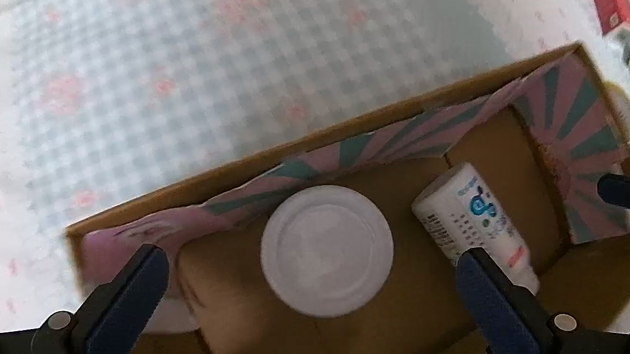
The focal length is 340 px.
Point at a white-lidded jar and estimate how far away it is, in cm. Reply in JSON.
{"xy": [326, 251], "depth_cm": 15.2}
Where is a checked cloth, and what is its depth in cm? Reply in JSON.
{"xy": [203, 6], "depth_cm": 22.6}
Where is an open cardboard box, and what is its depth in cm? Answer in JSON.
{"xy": [130, 215], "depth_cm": 11.8}
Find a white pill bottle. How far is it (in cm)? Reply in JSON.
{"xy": [475, 226], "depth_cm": 17.3}
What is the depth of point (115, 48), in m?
0.213
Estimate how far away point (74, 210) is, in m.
0.184
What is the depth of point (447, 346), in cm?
18.6
